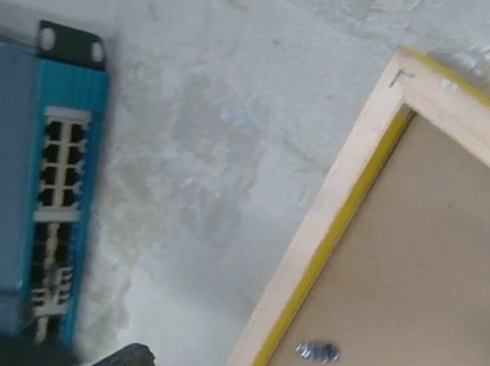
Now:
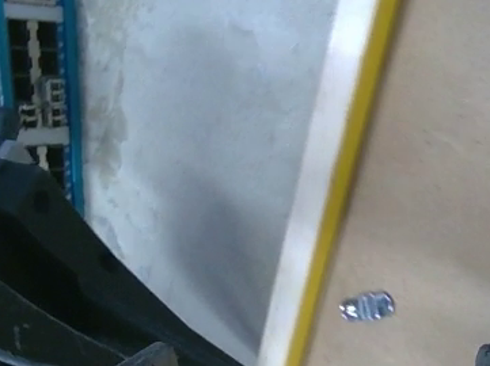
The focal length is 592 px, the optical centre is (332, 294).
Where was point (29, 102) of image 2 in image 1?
[40, 284]
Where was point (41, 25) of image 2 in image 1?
[61, 225]
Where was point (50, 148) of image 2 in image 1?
[51, 318]
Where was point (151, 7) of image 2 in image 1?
[166, 244]
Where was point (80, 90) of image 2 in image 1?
[84, 274]
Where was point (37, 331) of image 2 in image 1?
moved
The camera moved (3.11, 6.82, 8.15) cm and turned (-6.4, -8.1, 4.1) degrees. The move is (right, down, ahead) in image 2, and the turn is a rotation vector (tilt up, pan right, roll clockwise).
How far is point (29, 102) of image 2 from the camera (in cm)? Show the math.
In image 1: (40, 284)
Lens distortion: small
Without the rotation = (40, 284) rotated by (6.4, 8.1, -4.1) degrees = (134, 237)
Shift in y = 237 - 102 = 135 px
Pixels from centre = 237 - 294 = -57 px
Depth = (focal length × move down - pixels from centre × move ahead) / shift = (592 × 6.82 - (-57) × 8.15) / 135 = (4037.44 - (-464.55)) / 135 = 4501.99 / 135 = 33.3 cm
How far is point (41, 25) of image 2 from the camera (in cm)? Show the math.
In image 1: (61, 225)
Lens distortion: too large to triangulate
Depth by eye ≈ 31.6 cm
